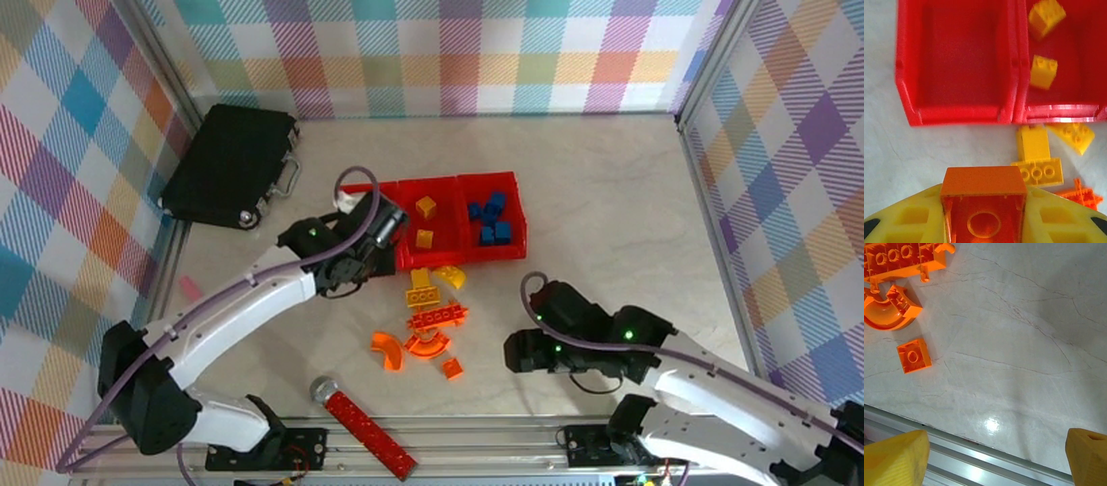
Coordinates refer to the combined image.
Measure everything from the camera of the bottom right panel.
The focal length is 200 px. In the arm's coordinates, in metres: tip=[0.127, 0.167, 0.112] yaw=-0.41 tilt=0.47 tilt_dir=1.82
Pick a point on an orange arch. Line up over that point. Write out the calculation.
Orange arch: at (885, 308)
Going straight down, the gripper lands at: (1029, 391)
Offset right in the picture ~ -0.157 m
Offset up in the picture ~ 0.088 m
Picture right, in the arm's axes = (cos(yaw), sin(yaw)) = (cos(-0.41), sin(-0.41)) = (0.917, -0.399)
Picture up, in the arm's axes = (-sin(yaw), cos(yaw)) = (0.399, 0.917)
Move = offset right * picture right + offset up * picture up = -0.157 * (0.917, -0.399) + 0.088 * (0.399, 0.917) = (-0.109, 0.143) m
Target = tip + move = (0.127, 0.167) + (-0.109, 0.143) = (0.018, 0.310) m
Distance to move = sqrt((-0.109)**2 + 0.143**2) = 0.180 m
Lined up before moving (within 0.02 m)? 0.180 >= 0.02, so no
